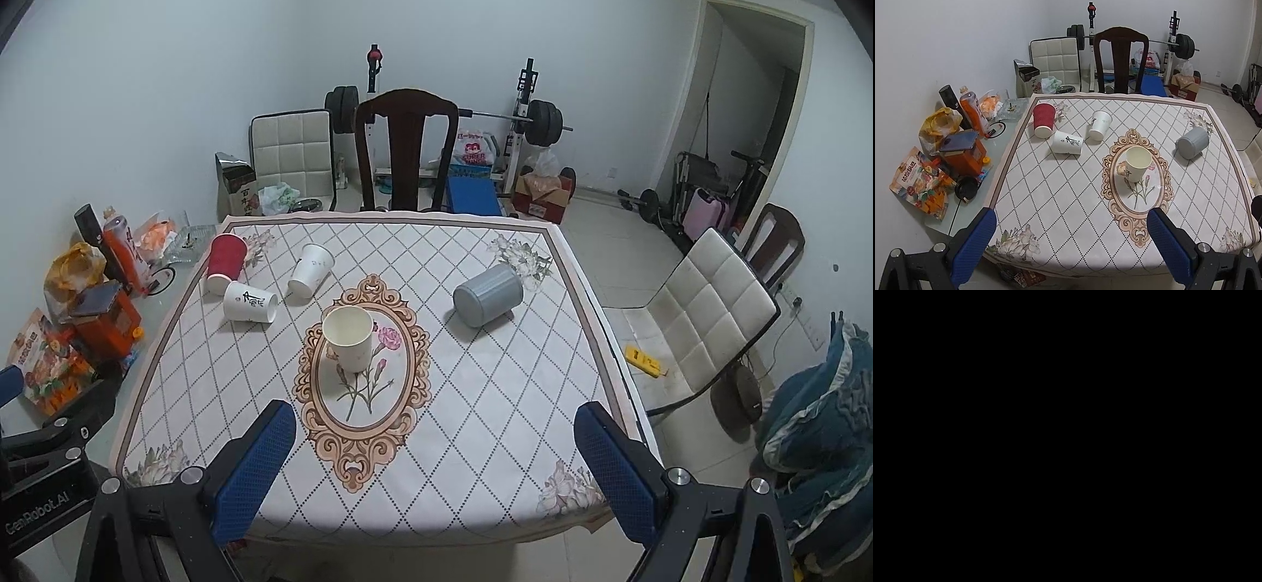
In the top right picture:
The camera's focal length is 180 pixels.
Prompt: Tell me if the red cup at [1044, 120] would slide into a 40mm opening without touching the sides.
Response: No.

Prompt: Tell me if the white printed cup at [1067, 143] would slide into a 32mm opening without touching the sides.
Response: No.

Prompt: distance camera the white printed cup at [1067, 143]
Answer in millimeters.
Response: 542mm.

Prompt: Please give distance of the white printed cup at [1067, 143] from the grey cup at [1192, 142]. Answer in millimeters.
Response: approx 390mm

